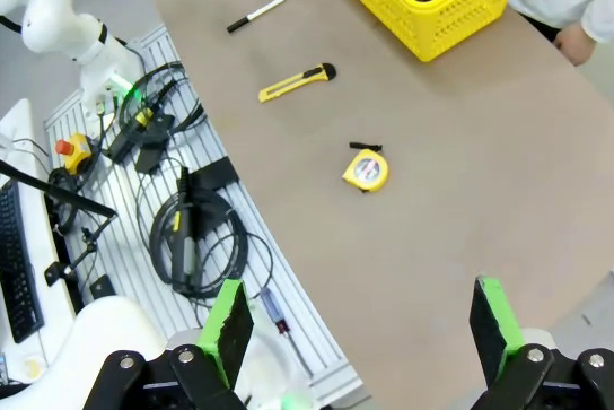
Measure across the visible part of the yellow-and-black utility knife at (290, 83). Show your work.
Physical size ≈ 14.3 cm
Opposite edges: (259, 94), (335, 68)
Size in pixels = √((335 - 259)² + (94 - 68)²) = 80 px
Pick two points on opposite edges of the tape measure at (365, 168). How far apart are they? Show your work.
Physical size ≈ 7.3 cm
Opposite edges: (363, 191), (368, 145)
Size in pixels = √((368 - 363)² + (191 - 145)²) = 46 px
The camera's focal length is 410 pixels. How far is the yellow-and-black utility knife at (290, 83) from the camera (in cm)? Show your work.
Distance from the camera = focal length × physical size / size in pixels = 410 × 14.3 / 80 = 73.3 cm
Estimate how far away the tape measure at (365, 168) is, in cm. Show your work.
Distance from the camera = focal length × physical size / size in pixels = 410 × 7.3 / 46 = 65.1 cm
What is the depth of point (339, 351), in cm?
68.0
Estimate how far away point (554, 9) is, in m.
0.698
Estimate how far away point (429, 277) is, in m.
0.569
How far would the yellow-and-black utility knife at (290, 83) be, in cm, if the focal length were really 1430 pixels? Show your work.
Distance from the camera = focal length × physical size / size in pixels = 1430 × 14.3 / 80 = 255.6 cm
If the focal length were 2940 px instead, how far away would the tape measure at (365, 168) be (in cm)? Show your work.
Distance from the camera = focal length × physical size / size in pixels = 2940 × 7.3 / 46 = 466.6 cm
